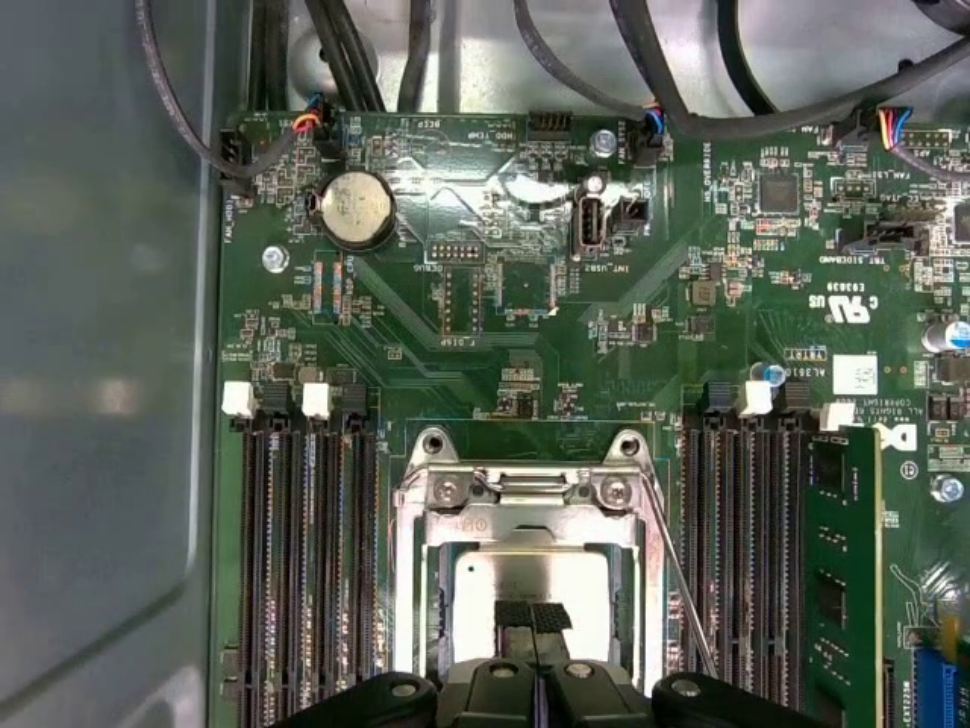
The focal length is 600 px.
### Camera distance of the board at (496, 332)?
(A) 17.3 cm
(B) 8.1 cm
(A)

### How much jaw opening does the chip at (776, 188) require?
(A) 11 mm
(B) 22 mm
(A)

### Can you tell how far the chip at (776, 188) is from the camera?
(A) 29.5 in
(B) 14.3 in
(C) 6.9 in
(C)

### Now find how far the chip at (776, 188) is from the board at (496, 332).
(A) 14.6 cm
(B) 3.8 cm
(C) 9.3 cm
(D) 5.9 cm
(C)

